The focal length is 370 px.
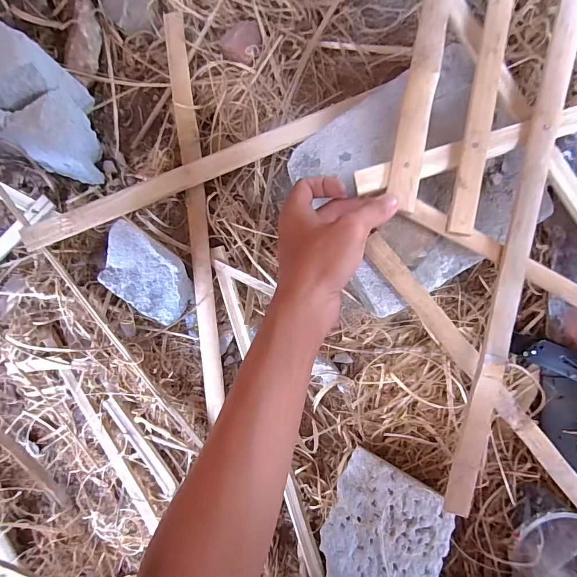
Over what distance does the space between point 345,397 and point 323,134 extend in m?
0.30

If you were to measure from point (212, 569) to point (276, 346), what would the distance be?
15.3 cm

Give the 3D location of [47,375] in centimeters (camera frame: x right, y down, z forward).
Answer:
(-30.4, 11.2, 44.9)

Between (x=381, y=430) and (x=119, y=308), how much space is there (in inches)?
13.98

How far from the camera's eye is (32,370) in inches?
17.29

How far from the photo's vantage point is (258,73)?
0.47 meters

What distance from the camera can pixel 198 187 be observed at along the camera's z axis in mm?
453

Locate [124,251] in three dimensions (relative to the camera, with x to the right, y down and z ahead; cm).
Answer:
(-17.6, -3.7, 39.9)

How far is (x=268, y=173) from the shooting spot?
47.4 cm

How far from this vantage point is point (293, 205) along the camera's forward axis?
322 millimetres

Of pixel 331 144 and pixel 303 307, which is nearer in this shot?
pixel 303 307

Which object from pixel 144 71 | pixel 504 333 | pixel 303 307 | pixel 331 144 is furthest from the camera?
pixel 144 71

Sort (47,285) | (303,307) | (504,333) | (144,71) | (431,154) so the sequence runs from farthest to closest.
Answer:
(144,71), (47,285), (431,154), (504,333), (303,307)

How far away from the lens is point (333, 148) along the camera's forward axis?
390 millimetres

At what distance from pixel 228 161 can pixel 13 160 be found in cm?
26.3

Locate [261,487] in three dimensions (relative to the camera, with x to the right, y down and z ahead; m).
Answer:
(-0.019, 0.142, 0.250)

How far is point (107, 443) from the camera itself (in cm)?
43.4

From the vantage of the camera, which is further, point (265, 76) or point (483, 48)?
point (265, 76)

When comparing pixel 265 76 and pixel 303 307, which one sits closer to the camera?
pixel 303 307

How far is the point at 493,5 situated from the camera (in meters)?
0.36

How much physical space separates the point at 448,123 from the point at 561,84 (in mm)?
88

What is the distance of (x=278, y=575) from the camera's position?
427 millimetres

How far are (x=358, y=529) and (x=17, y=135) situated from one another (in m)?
0.57
